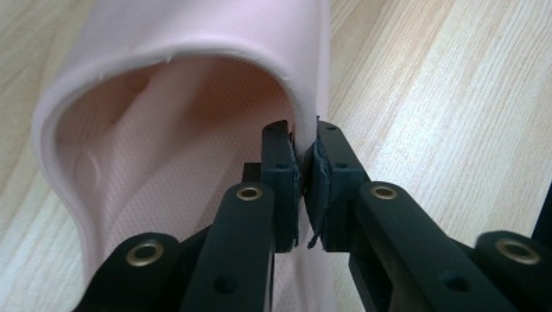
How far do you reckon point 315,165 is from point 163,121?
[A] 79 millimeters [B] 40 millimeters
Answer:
A
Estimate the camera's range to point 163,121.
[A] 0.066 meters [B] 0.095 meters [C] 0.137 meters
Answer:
C
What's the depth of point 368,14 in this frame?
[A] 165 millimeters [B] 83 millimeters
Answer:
A
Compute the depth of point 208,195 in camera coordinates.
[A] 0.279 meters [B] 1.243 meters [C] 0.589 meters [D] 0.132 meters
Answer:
D
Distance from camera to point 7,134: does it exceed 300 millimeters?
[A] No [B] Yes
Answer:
A
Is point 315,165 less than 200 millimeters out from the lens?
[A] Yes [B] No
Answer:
A
